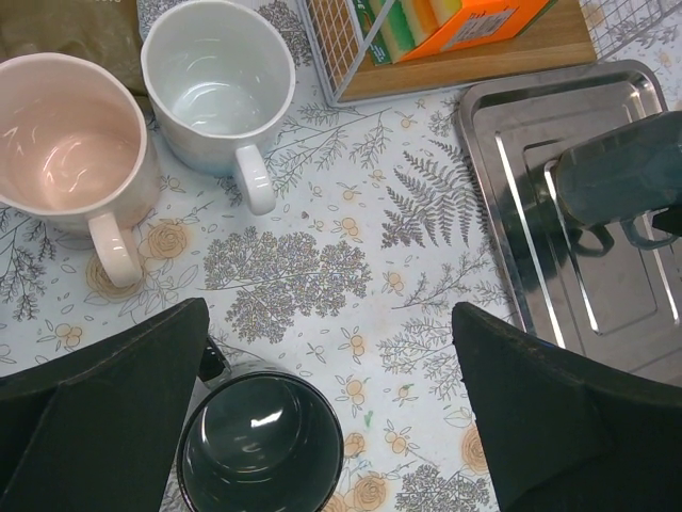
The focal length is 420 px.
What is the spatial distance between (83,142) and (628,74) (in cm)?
52.7

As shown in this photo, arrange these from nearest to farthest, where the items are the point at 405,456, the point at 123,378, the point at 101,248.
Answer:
the point at 123,378 → the point at 101,248 → the point at 405,456

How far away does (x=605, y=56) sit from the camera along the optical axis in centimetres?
43.5

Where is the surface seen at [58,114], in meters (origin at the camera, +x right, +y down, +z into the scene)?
(-0.170, -0.090, 0.255)

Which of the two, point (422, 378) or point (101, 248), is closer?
point (101, 248)

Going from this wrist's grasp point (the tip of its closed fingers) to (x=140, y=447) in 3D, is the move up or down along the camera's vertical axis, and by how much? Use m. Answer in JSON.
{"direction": "down", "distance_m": 0.027}

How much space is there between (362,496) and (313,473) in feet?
0.301

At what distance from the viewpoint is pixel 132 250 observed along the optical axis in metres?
0.262

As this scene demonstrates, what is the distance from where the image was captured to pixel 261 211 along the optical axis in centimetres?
26.1

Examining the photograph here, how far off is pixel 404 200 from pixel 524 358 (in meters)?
0.279

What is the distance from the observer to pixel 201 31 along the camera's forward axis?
25.8cm

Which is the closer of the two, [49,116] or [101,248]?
[101,248]

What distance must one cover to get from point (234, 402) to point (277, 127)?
19.2 centimetres

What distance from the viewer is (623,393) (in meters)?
0.069

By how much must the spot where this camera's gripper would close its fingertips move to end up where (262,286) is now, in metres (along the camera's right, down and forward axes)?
(-0.052, 0.002, 0.173)

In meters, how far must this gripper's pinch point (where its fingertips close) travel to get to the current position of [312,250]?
0.189

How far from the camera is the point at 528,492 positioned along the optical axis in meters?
0.093

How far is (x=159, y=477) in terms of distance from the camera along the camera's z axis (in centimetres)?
11.1

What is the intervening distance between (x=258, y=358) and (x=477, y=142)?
0.889 ft

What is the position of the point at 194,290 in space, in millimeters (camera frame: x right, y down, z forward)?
(-102, 23, 308)

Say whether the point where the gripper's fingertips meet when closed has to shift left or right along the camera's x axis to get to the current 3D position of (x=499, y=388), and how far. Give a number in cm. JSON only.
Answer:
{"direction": "right", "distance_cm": 4.5}

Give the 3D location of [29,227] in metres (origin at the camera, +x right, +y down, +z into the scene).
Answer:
(-0.208, -0.022, 0.284)

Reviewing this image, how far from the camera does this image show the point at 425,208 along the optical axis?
0.367m

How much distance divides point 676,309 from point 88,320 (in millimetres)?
547

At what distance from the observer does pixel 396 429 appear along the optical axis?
13.29 inches

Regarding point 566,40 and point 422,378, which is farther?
point 566,40

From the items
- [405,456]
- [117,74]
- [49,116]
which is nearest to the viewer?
[49,116]
